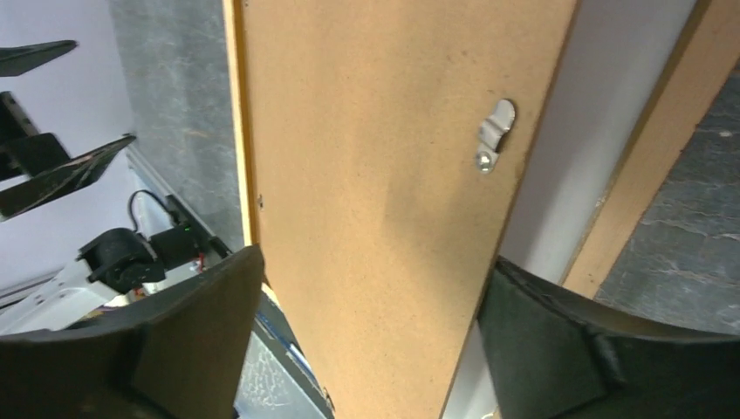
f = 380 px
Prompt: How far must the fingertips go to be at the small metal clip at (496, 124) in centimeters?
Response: Looks like 7.1 centimetres.

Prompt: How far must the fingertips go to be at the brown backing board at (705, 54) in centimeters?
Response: Looks like 14.5 centimetres.

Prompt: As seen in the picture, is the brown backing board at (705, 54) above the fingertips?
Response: Yes.

